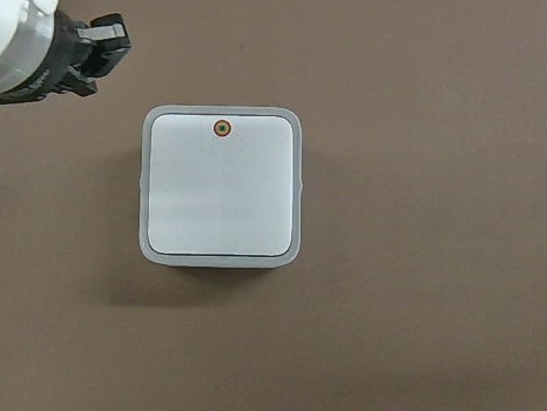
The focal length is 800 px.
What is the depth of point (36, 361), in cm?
85.7
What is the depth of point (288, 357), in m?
0.858
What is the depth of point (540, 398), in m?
0.855
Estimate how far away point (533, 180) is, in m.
0.888
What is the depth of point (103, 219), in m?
0.879
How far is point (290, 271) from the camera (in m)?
0.874
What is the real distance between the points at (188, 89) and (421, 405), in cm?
42.5
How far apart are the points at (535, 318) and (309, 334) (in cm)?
24.4
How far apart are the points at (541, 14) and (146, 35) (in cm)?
45.0
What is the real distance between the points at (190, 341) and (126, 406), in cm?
9.6
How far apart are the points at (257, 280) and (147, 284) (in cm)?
11.9
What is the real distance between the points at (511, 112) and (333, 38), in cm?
21.4
